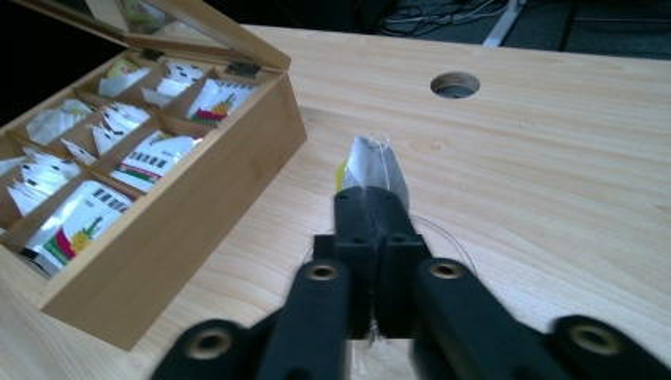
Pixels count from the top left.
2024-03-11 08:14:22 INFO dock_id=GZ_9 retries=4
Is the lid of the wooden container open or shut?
Open

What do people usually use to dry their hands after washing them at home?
A towel

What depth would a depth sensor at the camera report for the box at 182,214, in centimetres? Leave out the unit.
23.7

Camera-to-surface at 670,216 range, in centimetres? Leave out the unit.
22.7

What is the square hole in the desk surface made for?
The hole is round, not square; it looks like a cable hole.

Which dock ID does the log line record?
The log line records the dock ID GZ_9.

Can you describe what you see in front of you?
A wooden box with compartments full of small packets sits on the left of a light wood desk, with its lid raised. My black gripper is in the foreground, with a pale packet at its tip. Behind the desk it is dark, and some cables are visible.

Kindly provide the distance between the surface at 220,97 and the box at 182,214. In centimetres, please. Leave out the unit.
11.0

